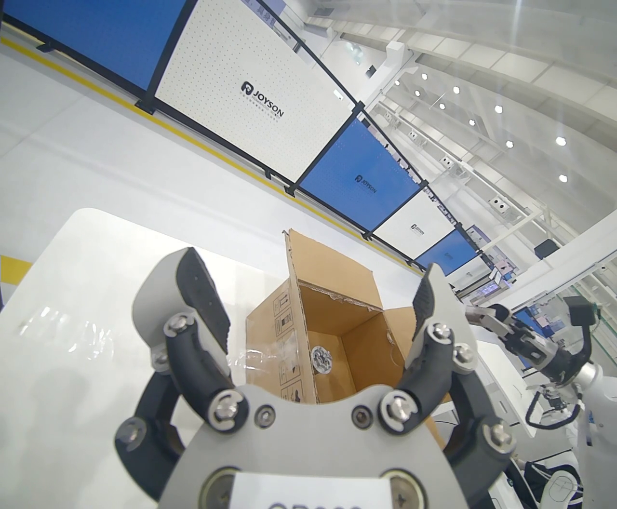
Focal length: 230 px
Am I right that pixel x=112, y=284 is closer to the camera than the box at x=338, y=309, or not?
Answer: yes
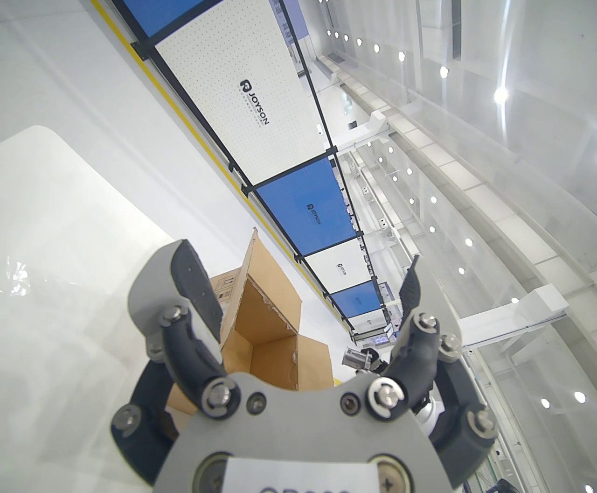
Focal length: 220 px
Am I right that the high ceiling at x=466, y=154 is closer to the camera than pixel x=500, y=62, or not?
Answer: no
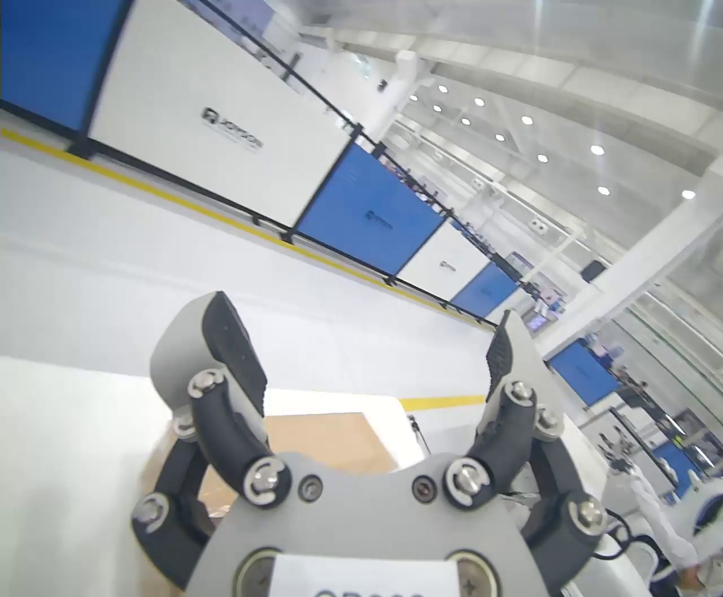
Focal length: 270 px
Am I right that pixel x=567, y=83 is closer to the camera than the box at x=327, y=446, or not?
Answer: no
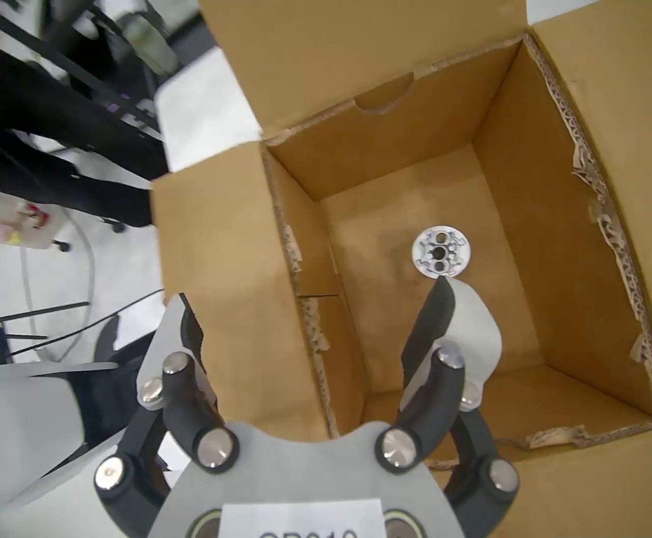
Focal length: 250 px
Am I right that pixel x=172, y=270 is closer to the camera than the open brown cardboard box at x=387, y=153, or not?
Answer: yes
